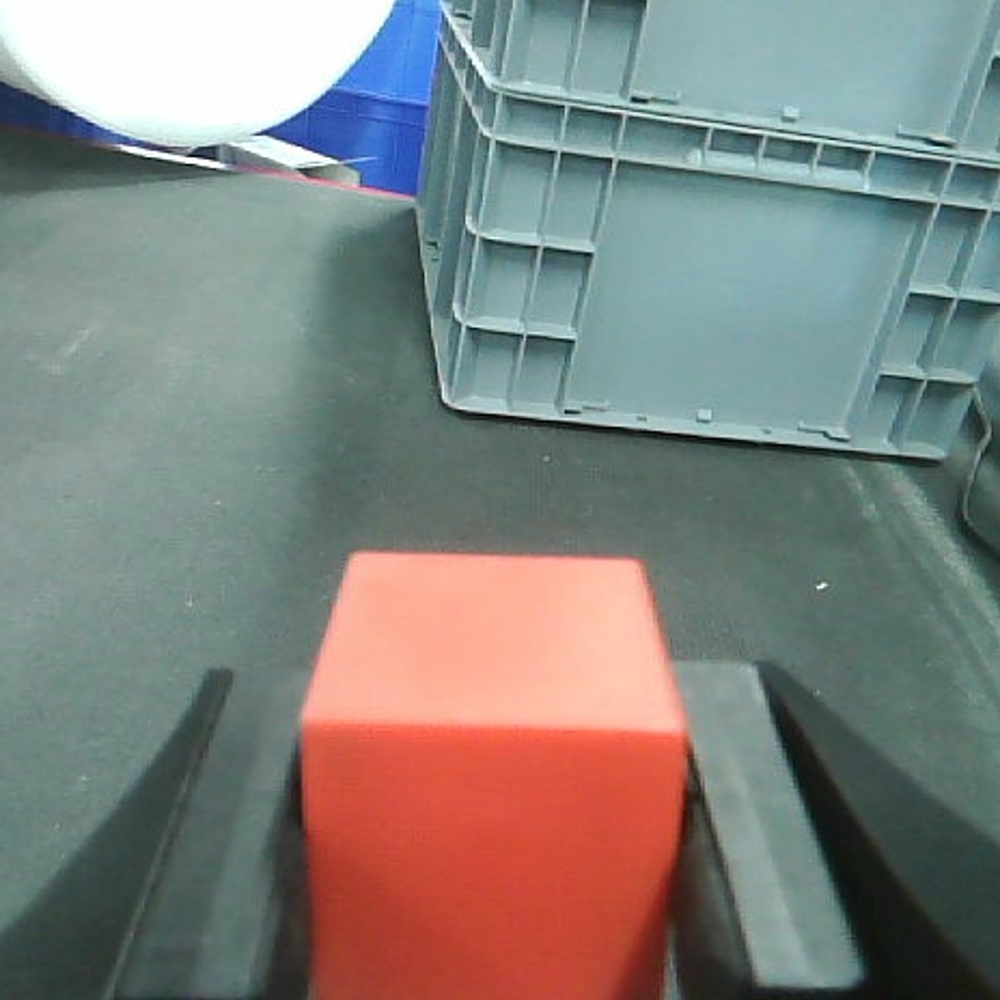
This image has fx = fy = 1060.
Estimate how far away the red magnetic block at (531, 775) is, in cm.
8.8
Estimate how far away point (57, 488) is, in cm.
61.0
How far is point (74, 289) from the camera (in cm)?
87.5
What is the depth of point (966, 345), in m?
0.775
